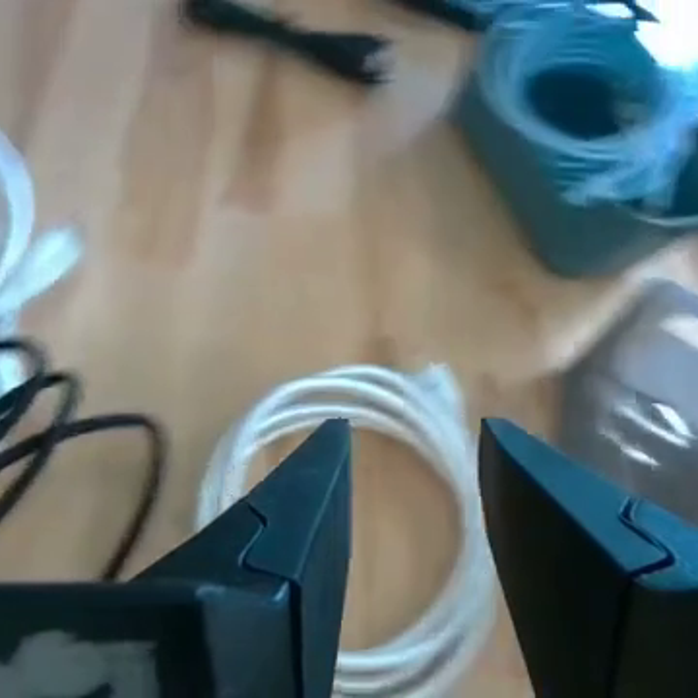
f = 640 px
Compared with the fingertips, the blue bin located at (543, 202) sits off to the side by 0.103 m to the right.
The blue bin located at (543, 202) lies ahead of the gripper tips, along the gripper axis, by 0.330 m.
